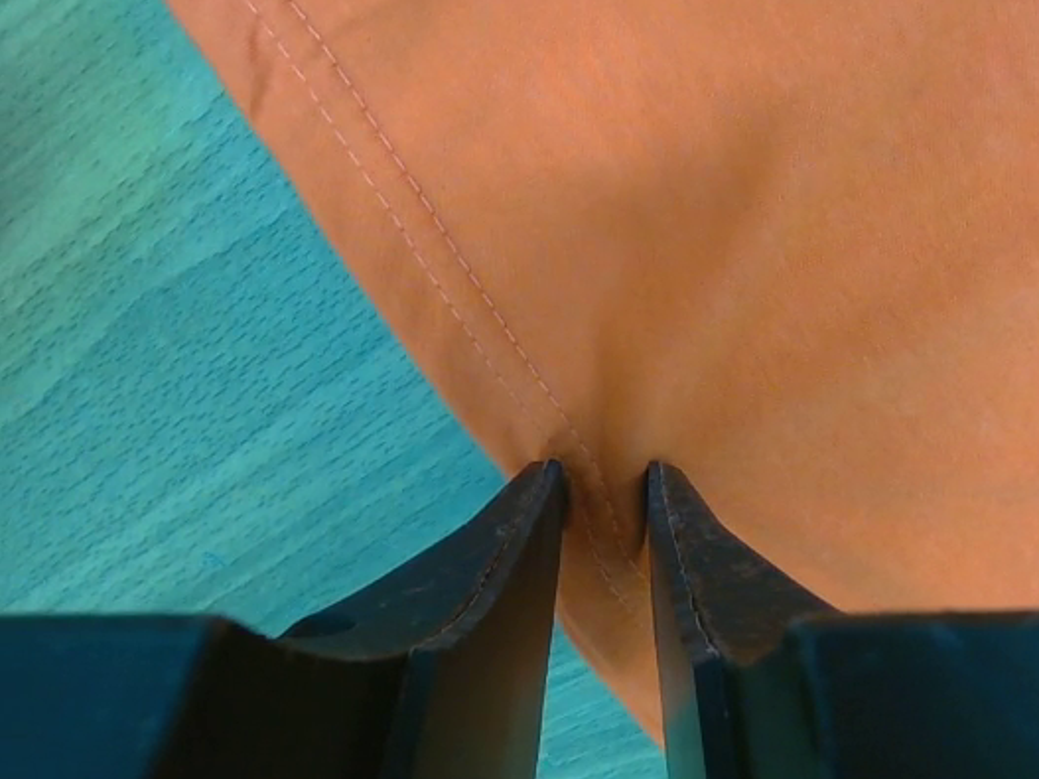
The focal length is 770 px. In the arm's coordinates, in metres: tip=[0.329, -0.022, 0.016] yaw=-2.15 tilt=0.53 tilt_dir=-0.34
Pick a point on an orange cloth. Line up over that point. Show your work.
Orange cloth: at (852, 213)
Going straight down, the gripper lands at: (603, 474)
Error right in the picture ~ 0.043 m
Error up in the picture ~ 0.051 m
Picture right, in the arm's axes = (cos(yaw), sin(yaw)) = (cos(-2.15), sin(-2.15)) = (-0.547, -0.837)
Picture up, in the arm's axes = (-sin(yaw), cos(yaw)) = (0.837, -0.547)
Move = error right * picture right + error up * picture up = 0.043 * (-0.547, -0.837) + 0.051 * (0.837, -0.547) = (0.019, -0.064) m
New position = tip + move = (0.329, -0.022) + (0.019, -0.064) = (0.348, -0.086) m
Distance to move = sqrt(0.019**2 + (-0.064)**2) = 0.067 m
Lined up before moving (within 0.02 m)? 0.067 >= 0.02, so no
